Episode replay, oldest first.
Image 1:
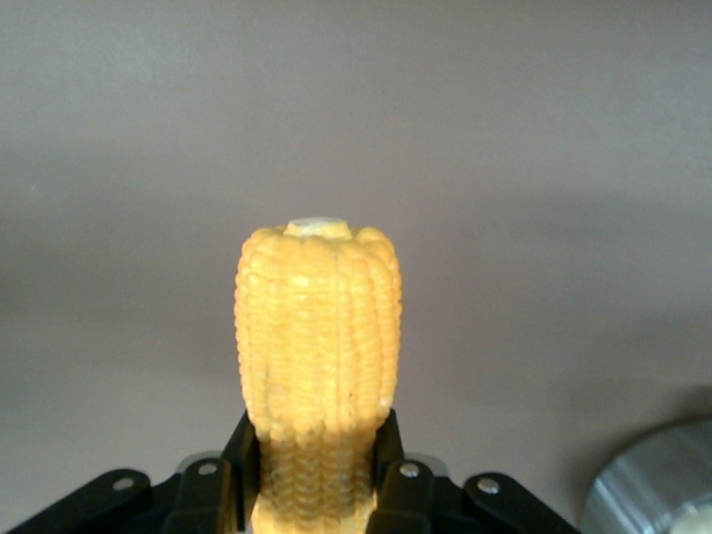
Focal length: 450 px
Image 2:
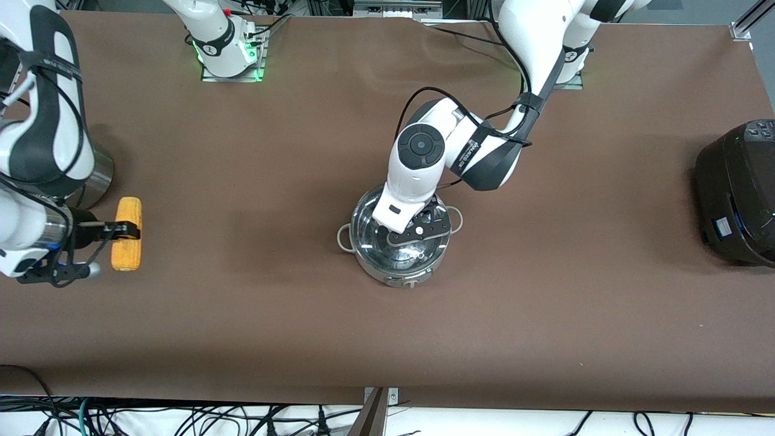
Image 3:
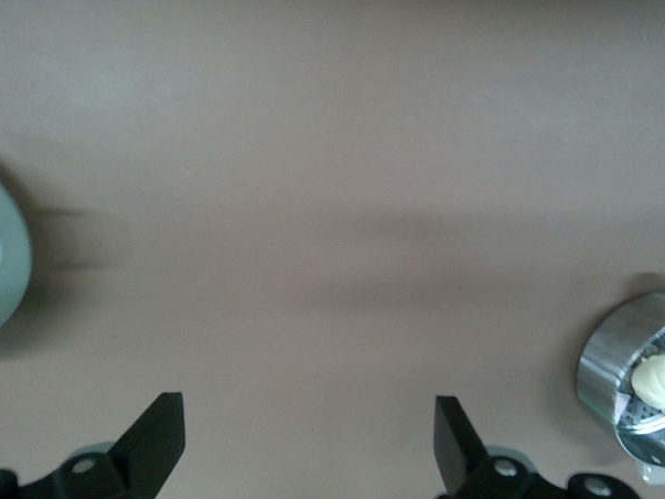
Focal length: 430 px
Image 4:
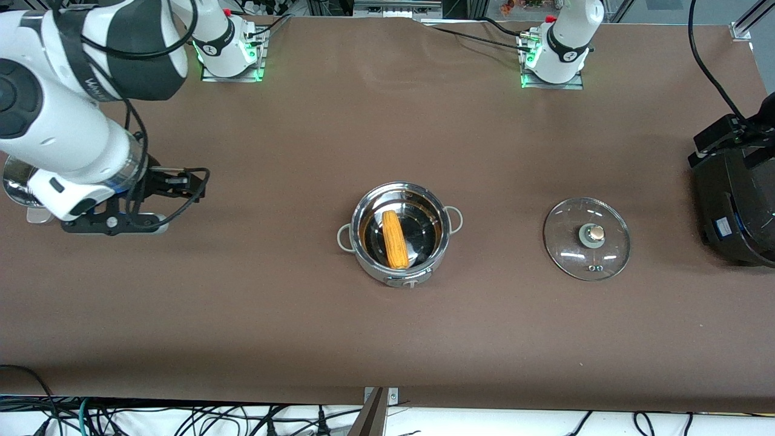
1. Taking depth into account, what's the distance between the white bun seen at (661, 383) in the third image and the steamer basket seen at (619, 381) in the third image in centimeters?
11.4
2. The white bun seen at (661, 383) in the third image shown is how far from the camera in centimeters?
59.1
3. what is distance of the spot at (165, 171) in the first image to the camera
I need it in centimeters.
37.5
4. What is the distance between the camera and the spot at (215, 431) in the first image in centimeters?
45.5
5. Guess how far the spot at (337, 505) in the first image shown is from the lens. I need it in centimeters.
13.2
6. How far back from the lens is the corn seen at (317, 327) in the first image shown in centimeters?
11.8
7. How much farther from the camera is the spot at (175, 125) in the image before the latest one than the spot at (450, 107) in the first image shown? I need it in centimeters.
14.3
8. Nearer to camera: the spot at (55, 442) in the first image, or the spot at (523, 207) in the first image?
spot at (523, 207) in the first image
